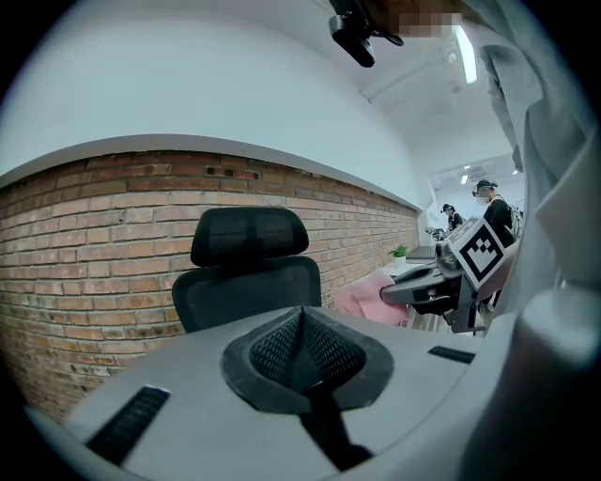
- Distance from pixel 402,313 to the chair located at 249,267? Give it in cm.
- About 49.9 cm
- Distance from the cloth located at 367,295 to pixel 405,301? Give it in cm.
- About 6.2 cm
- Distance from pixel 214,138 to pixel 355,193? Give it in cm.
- About 106.5 cm
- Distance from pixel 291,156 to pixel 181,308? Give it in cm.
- About 77.2 cm
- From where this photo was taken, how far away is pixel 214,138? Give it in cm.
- About 42.2 cm
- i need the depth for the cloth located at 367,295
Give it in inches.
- About 8.5 in
